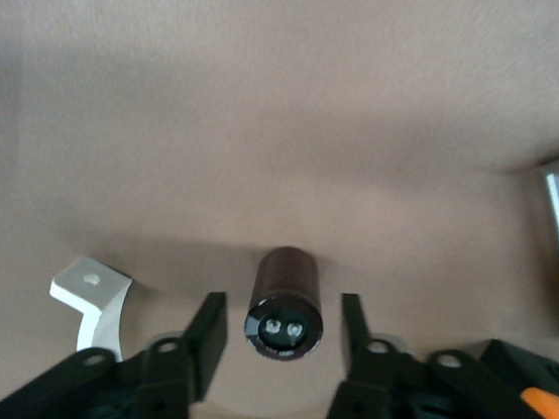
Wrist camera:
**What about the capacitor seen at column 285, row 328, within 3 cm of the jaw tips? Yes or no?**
Yes

